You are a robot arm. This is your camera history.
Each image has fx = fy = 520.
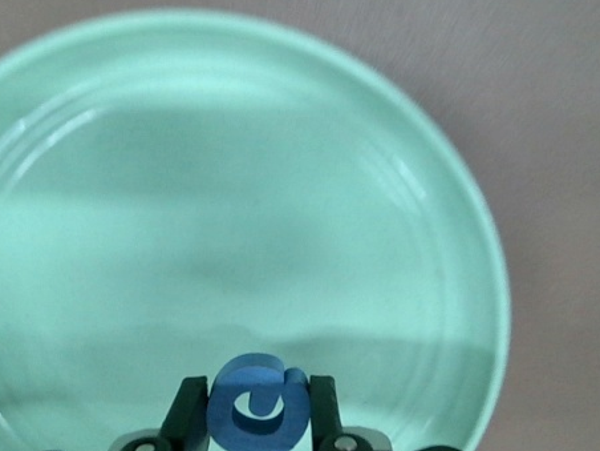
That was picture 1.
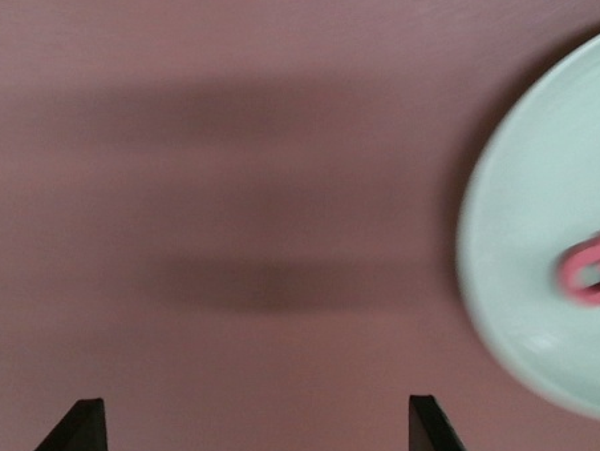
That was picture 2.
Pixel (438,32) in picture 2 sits 231 mm from the camera.
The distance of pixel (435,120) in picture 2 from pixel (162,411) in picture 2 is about 237 mm.
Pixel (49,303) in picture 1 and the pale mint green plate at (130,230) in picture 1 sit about 40 mm from each other.
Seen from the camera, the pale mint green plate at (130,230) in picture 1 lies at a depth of 173 mm.
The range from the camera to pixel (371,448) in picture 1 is 117 mm.
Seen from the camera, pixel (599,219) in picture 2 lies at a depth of 247 mm.
